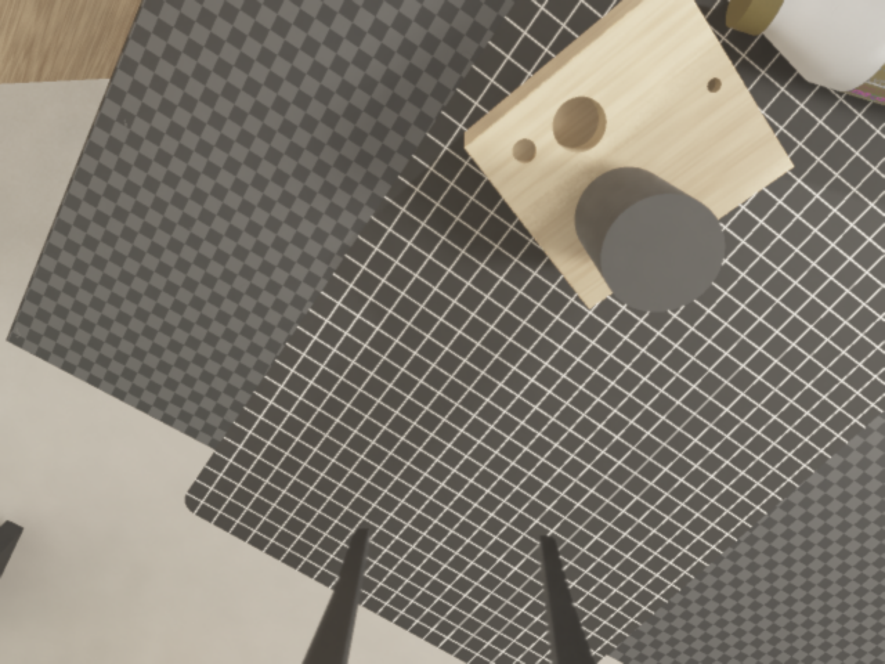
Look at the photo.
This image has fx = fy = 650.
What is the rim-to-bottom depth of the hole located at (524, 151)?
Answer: approx. 0.007m
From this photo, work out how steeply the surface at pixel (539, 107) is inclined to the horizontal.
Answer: approx. 0 deg
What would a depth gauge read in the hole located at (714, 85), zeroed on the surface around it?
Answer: approx. 0.007m
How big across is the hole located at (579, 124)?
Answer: approx. 0.023m
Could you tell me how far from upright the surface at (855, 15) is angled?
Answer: approx. 66 deg
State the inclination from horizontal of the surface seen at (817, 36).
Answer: approx. 39 deg
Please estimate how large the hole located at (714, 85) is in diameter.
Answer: approx. 0.006m
